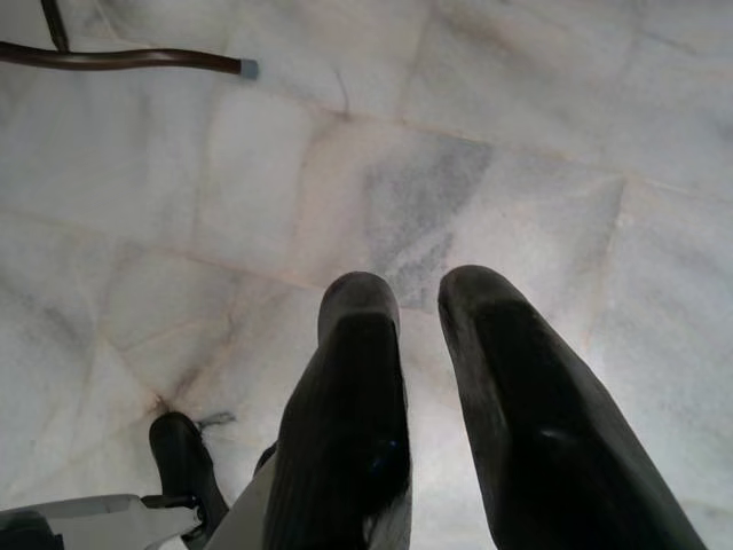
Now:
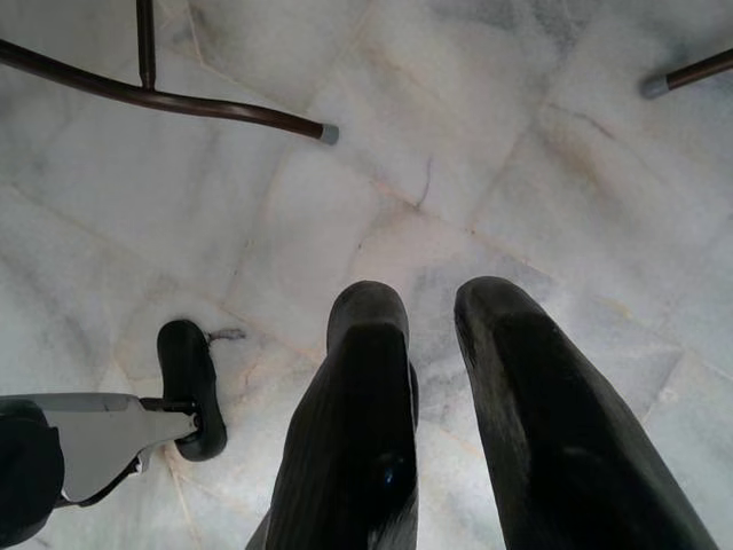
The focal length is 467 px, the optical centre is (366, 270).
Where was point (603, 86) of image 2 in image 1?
out of view
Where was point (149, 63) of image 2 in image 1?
[59, 28]
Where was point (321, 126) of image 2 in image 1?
[238, 61]
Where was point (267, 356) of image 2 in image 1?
[244, 291]
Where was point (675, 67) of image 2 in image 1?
out of view
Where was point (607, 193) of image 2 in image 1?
[517, 52]
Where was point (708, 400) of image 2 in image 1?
[661, 215]
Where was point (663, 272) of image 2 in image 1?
[587, 109]
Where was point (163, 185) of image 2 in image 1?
[107, 160]
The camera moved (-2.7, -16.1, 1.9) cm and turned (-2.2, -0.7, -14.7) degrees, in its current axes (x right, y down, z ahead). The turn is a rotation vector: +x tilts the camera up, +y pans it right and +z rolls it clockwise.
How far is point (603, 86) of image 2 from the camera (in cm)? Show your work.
In image 1: out of view, so can't triangulate
Depth by eye ≈ 62.5 cm
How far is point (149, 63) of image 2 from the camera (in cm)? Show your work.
In image 1: (59, 28)
Lens distortion: small
Corrected for the turn = (59, 28) rotated by (2.2, 0.7, 14.7) degrees = (135, -64)
Disparity in y = -64 − 63 = -127 px
Pixels from centre = -64 − 270 = -334 px
Depth = (focal length × move down − pixels from centre × move ahead) ÷ disparity = (467 × (-16.1) − (-334) × 1.9) ÷ (-127) = (-7518.7 − (-634.6)) ÷ (-127) = -6884.1 ÷ (-127) = 54.2 cm
